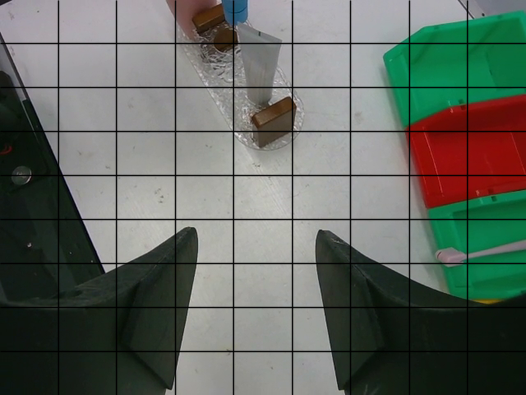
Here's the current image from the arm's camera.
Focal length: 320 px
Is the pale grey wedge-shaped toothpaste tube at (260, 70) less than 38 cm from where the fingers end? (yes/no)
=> yes
